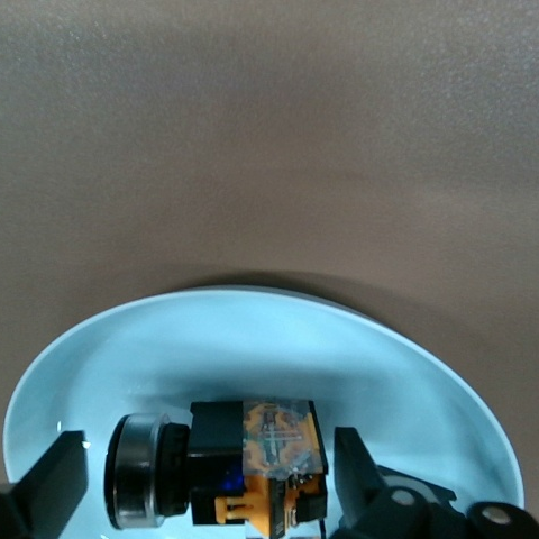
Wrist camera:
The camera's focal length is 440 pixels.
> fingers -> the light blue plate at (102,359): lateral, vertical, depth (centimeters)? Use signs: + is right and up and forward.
(-3.9, 3.2, -0.6)
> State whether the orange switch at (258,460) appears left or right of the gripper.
right
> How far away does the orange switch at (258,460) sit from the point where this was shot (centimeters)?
12.9
